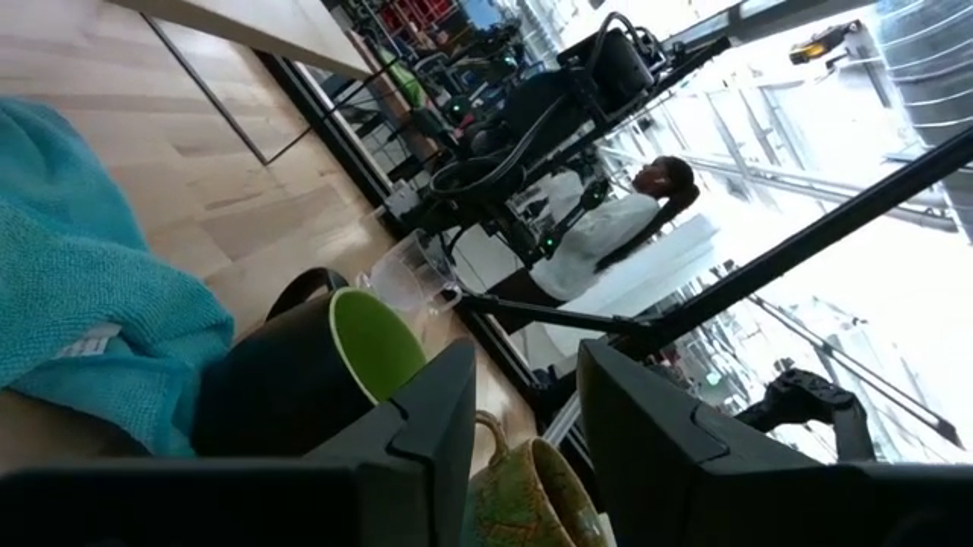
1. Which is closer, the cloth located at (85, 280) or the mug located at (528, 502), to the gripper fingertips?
the cloth
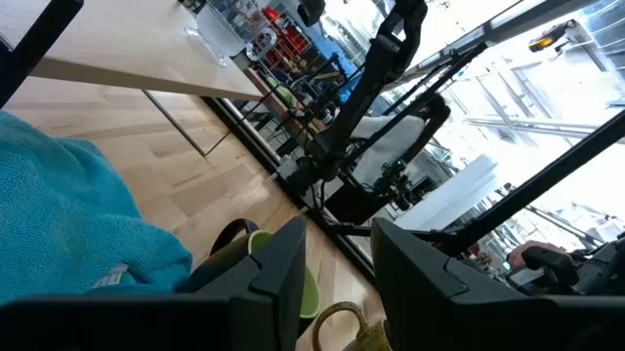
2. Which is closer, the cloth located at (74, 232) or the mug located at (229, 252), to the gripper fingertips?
the mug
